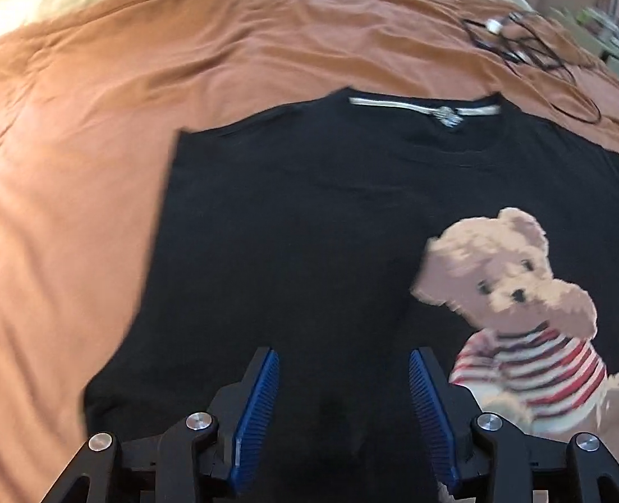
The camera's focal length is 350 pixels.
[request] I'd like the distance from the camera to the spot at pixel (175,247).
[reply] The range from the camera to the spot at pixel (175,247) is 0.225 meters.
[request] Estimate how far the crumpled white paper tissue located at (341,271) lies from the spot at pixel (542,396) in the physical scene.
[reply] This photo doesn't show any crumpled white paper tissue.
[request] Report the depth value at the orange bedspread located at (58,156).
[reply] The orange bedspread located at (58,156) is at a depth of 0.287 meters.
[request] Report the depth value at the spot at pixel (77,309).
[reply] The z-distance from the camera to the spot at pixel (77,309) is 0.200 meters.
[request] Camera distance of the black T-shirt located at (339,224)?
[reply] Seen from the camera, the black T-shirt located at (339,224) lies at a depth of 0.234 meters.
